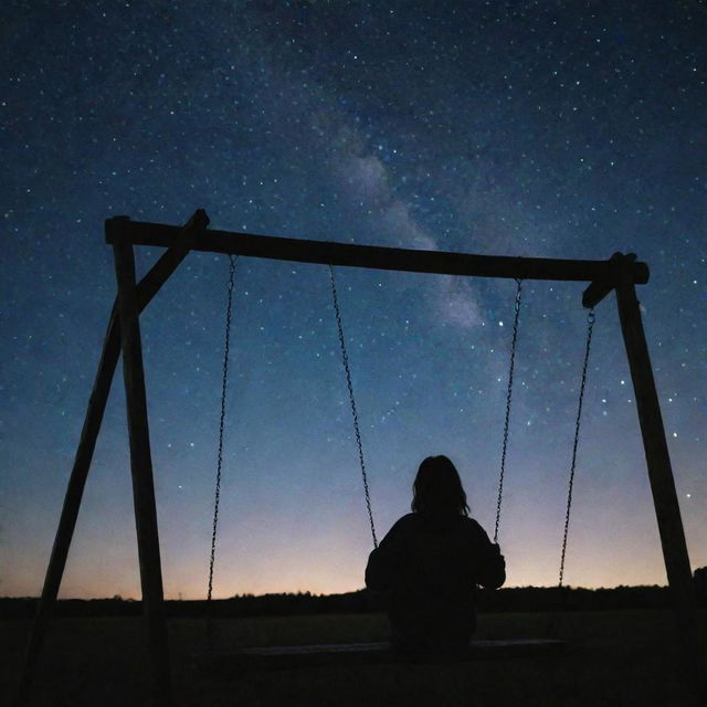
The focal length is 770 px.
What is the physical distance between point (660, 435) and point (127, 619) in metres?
12.7

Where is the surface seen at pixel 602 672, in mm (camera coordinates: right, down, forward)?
(1820, 2328, 5656)

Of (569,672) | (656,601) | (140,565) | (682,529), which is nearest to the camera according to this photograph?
(140,565)

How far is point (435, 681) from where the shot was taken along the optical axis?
17.1 feet

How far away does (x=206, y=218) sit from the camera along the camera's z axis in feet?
15.5

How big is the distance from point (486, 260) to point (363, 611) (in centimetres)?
1363

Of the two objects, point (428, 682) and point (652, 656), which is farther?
point (652, 656)

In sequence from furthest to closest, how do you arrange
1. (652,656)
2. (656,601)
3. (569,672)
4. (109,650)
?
(656,601) > (109,650) > (652,656) > (569,672)

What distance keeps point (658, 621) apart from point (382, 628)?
400 cm

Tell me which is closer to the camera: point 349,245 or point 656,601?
point 349,245

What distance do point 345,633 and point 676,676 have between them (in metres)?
5.65

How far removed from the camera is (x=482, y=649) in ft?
12.5

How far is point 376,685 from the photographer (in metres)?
5.11

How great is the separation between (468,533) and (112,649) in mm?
5363

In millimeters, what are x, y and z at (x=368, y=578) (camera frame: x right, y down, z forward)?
(77, 1156, 3980)

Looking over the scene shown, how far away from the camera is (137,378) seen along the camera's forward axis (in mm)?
4223

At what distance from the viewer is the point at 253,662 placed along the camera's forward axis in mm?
3461

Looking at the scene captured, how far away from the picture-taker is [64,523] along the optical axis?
16.4ft

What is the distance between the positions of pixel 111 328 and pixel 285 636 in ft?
20.0

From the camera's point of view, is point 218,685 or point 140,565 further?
point 218,685

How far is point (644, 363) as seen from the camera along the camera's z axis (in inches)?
202

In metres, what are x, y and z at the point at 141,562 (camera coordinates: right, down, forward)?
(-1.05, 1.04, 3.85)

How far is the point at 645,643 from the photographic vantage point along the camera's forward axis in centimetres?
779
